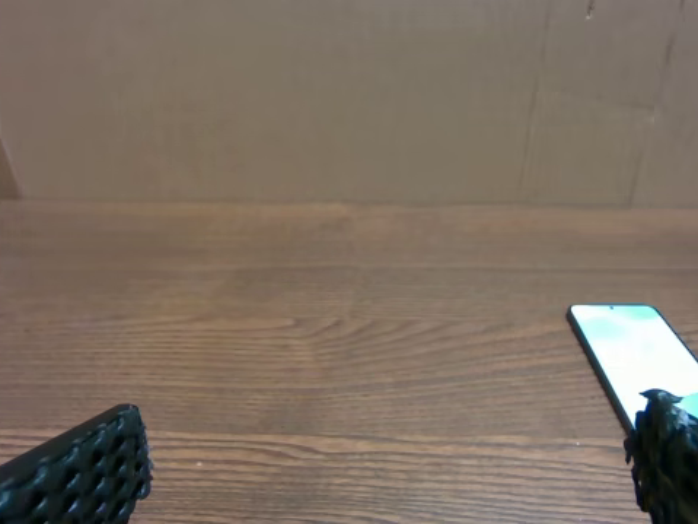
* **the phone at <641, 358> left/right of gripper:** Right
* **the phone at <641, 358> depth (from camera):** 0.349 m
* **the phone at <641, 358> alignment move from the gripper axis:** Right 0.197 m, down 0.145 m
